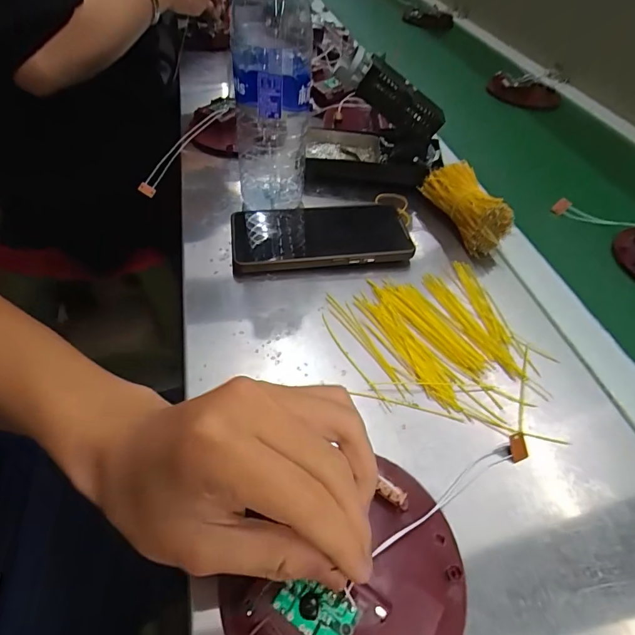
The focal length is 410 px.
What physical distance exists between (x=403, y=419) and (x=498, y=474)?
0.212 feet

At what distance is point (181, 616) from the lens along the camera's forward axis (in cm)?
42.5

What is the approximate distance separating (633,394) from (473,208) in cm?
19.4

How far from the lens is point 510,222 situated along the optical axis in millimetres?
370

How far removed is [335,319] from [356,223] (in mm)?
233

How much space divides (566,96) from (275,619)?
0.830 meters

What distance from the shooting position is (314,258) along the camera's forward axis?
0.351 m

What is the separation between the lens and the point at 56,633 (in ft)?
1.292

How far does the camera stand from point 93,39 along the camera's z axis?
453mm

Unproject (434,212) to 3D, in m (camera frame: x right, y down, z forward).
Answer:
(0.130, -0.117, 0.453)

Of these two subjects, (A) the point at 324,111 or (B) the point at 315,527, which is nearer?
(B) the point at 315,527

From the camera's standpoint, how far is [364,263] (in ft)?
1.179

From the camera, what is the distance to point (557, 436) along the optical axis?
0.269m

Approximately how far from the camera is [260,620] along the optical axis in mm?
177

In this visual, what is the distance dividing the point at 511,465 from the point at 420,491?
0.219 ft

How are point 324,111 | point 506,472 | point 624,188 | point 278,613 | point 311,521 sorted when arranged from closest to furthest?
point 311,521 → point 278,613 → point 506,472 → point 324,111 → point 624,188

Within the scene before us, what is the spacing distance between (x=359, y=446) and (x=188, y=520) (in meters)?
0.079

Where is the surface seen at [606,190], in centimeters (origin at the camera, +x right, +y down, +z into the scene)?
(55.1, -24.2, 77.4)

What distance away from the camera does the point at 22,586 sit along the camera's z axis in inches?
15.70

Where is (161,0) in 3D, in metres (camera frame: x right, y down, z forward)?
(-0.216, -0.440, 0.563)

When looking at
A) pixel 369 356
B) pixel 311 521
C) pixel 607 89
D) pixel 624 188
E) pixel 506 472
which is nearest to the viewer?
pixel 311 521

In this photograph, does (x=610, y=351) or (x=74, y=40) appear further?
(x=74, y=40)

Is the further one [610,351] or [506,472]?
[610,351]
